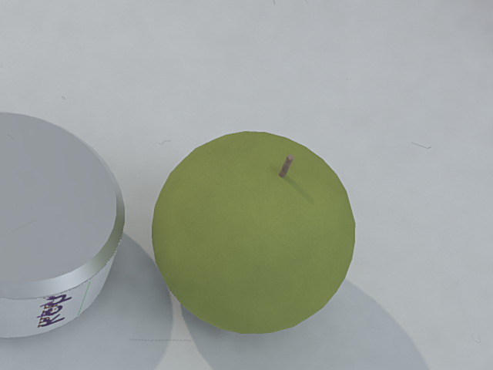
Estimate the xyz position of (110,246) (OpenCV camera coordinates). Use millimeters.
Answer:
(-49, 22, 482)

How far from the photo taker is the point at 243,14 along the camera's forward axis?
62.9 centimetres

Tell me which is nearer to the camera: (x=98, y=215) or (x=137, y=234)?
(x=98, y=215)

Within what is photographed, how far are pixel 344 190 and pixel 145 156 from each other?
10.1cm

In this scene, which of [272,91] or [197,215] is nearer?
[197,215]

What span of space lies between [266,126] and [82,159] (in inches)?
4.49

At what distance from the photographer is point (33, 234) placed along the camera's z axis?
473 millimetres

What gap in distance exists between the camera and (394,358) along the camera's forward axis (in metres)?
0.530

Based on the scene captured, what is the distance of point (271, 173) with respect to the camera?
0.475 m

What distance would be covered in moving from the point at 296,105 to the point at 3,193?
16.9 centimetres

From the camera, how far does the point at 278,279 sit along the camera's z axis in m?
0.468

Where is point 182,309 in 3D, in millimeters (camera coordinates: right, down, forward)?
(-25, 48, 515)

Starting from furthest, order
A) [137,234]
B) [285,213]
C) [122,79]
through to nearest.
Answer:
[122,79]
[137,234]
[285,213]

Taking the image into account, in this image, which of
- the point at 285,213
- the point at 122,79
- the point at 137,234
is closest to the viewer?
the point at 285,213

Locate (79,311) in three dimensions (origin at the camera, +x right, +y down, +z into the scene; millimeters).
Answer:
(-62, 47, 490)

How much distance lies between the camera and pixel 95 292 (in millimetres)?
493

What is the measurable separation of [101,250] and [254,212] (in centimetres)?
5.8

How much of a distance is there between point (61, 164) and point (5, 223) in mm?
36

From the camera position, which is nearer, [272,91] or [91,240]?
[91,240]

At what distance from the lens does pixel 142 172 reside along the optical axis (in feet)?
1.809

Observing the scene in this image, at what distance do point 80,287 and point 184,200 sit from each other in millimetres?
49

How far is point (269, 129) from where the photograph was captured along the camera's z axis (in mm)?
588

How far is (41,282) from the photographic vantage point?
462 millimetres
